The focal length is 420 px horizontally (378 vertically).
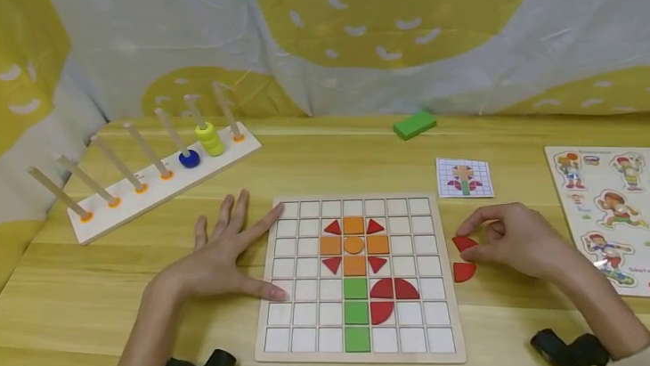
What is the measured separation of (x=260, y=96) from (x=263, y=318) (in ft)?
1.15

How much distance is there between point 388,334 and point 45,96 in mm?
587

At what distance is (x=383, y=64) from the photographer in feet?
1.91

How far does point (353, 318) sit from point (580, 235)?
11.58 inches

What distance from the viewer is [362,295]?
20.04 inches

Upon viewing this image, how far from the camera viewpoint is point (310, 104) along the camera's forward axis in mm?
662

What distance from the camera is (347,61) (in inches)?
22.68

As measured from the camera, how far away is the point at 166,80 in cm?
62.9

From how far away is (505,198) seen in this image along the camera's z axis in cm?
57.2

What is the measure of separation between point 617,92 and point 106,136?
0.75 metres

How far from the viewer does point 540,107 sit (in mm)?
610

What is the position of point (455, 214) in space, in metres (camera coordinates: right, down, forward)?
(0.172, 0.045, 0.569)

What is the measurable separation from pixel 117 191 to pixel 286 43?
340mm

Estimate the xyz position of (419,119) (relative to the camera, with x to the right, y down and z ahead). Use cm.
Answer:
(14.3, -10.7, 63.2)

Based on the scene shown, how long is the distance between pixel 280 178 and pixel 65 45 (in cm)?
38.7

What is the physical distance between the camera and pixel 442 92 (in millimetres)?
613

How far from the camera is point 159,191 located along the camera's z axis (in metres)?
0.63

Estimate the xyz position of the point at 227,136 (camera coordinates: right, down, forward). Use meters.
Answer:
(-0.156, -0.082, 0.661)
